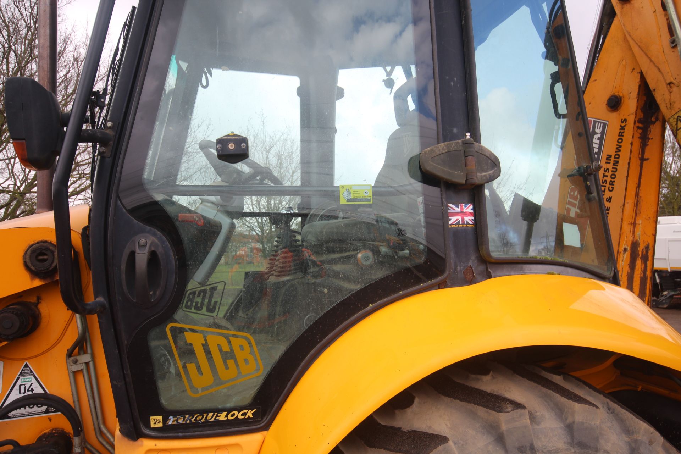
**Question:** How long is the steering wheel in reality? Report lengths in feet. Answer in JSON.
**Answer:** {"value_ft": 1.1}

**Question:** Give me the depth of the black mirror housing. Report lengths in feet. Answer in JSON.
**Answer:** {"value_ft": 5.5}

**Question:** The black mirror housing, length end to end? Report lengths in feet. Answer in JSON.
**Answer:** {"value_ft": 1.0}

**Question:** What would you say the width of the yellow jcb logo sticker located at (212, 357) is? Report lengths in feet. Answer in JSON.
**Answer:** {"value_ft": 1.1}

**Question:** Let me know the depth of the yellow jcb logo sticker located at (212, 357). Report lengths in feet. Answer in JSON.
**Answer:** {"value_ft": 6.4}

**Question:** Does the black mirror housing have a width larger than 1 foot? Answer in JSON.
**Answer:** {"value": false}

